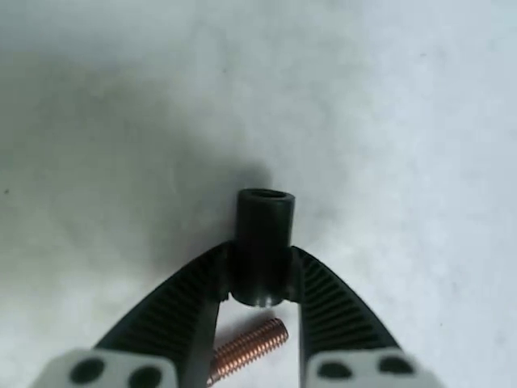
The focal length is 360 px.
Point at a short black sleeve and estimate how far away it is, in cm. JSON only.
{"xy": [266, 221], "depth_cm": 11.4}
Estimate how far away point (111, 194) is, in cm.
11.6
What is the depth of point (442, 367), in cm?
18.8
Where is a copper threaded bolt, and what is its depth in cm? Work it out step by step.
Pixel: (246, 347)
Edges: (235, 337), (249, 363)
Size in the image = sqrt((249 - 235)^2 + (363 - 337)^2) = 30 px
Real size: about 1.0 cm
Distance from the camera = focal length * real size / size in the image = 360 * 1.0 / 30 = 12.0 cm
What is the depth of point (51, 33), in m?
0.101
